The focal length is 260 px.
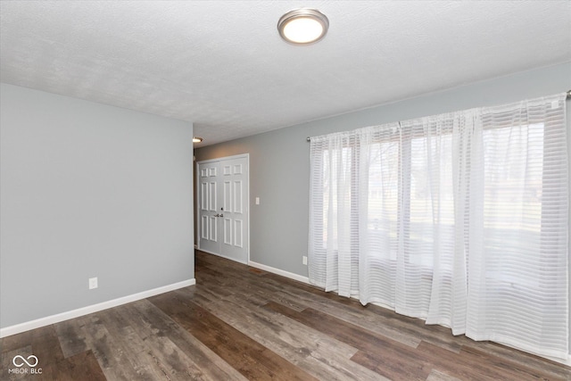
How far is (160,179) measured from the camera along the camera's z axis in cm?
356

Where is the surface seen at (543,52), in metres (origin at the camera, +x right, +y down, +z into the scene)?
(1.89, -1.01, 1.94)

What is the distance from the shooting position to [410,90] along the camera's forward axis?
2.68m

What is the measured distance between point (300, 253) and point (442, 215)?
2.03 meters

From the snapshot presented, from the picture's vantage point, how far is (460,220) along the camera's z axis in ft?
8.27

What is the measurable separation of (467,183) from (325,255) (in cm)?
191

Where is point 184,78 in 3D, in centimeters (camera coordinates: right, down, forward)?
(-91, -101, 238)

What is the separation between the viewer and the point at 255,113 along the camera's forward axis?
11.4 ft

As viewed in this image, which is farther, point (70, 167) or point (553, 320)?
point (70, 167)

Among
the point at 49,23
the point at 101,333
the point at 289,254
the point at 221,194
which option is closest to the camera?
the point at 49,23

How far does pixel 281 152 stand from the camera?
4.27 meters

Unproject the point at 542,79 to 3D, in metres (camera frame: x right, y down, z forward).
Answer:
(2.13, -0.92, 2.19)

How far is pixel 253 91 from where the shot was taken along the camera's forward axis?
2.71m

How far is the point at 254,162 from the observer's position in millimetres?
4699

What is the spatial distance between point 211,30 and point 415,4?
1193 millimetres

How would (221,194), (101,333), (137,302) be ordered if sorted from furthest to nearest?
(221,194)
(137,302)
(101,333)

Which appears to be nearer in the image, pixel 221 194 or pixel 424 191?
pixel 424 191

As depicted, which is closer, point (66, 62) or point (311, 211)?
point (66, 62)

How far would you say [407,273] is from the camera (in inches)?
113

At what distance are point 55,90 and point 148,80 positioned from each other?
1.06 m

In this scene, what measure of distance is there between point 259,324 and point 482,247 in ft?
7.37

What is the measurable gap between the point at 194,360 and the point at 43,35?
254 cm

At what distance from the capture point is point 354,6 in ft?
4.76
